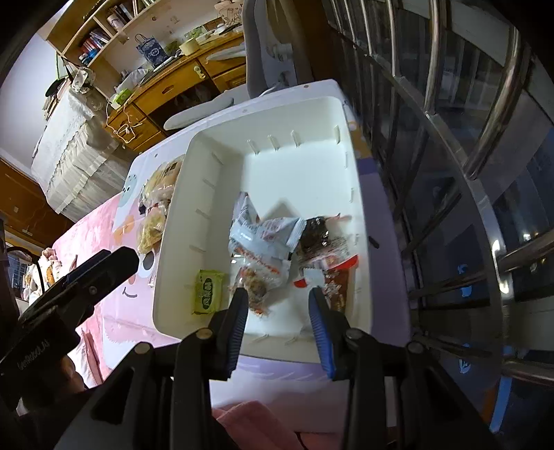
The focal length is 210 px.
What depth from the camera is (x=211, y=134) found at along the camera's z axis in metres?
0.318

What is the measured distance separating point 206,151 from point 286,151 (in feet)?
0.465

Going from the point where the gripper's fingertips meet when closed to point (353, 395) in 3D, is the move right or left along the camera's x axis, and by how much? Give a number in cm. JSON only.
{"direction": "right", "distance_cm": 2.2}

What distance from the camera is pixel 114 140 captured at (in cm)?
111.3

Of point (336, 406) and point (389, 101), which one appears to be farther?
point (389, 101)

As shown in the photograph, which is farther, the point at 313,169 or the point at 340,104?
the point at 313,169

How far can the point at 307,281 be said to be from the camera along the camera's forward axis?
0.799ft

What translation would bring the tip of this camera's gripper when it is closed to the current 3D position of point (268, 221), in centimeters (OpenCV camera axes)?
(-1.2, -5.6, 11.5)

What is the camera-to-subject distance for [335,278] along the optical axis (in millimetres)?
238

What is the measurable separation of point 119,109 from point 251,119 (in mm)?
1287

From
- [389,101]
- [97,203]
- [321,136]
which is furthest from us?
[97,203]

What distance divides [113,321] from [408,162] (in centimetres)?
78.2

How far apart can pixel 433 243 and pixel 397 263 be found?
0.189 metres

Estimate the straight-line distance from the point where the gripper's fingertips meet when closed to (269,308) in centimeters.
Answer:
14.7

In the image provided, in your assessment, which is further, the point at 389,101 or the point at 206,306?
the point at 389,101

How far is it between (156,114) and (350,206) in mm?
1439

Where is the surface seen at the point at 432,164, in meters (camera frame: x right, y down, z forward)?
(0.251, -0.121, 0.263)

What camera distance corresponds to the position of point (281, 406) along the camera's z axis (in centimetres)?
21.9

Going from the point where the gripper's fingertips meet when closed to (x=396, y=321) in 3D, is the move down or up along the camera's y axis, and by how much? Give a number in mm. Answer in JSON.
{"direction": "down", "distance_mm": 63}

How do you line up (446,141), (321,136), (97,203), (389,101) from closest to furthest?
(446,141), (321,136), (389,101), (97,203)

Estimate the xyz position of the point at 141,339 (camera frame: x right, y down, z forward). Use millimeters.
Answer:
(-275, 203, 328)

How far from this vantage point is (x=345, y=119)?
0.709 feet

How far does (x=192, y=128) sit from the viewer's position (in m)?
0.487

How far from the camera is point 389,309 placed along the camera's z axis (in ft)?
0.728

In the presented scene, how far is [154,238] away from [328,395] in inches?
15.04

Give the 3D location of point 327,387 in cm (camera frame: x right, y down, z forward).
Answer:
(6.1, 18.4, 21.1)

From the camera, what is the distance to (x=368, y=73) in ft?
1.238
